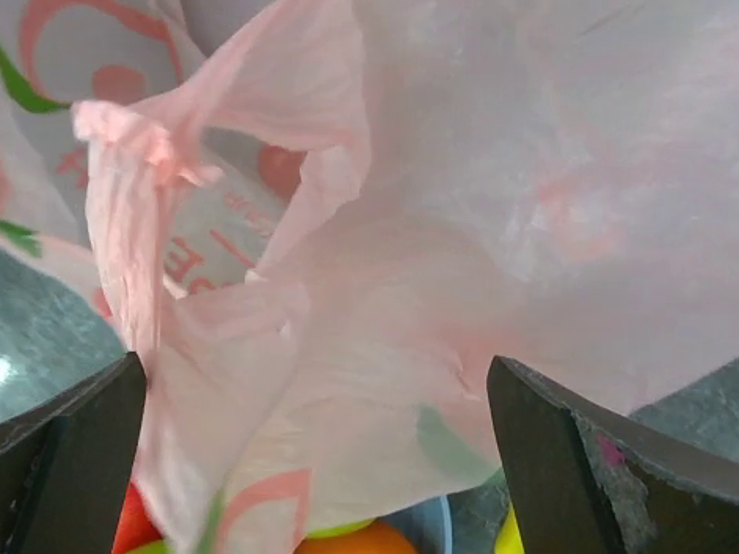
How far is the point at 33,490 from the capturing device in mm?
89

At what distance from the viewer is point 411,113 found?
0.279m

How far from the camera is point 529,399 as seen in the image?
12.4 centimetres

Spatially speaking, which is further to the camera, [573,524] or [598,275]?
[598,275]

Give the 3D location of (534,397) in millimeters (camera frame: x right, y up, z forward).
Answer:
(32, -24, 122)

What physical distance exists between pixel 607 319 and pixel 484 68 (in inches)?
4.78

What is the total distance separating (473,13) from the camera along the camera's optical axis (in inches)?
10.84

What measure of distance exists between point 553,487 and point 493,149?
0.192 metres

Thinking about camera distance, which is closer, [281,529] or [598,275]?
[281,529]

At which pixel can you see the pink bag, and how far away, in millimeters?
[531, 195], 274 millimeters

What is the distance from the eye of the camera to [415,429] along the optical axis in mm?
234

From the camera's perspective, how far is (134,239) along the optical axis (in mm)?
144

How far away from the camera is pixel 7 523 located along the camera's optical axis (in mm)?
81

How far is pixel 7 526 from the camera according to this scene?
3.18 inches

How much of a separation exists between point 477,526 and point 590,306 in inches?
4.95

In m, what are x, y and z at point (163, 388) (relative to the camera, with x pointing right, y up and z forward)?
(-0.053, -0.029, 0.155)

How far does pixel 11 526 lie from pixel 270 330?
0.108 m

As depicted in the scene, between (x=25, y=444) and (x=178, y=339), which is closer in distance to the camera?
(x=25, y=444)
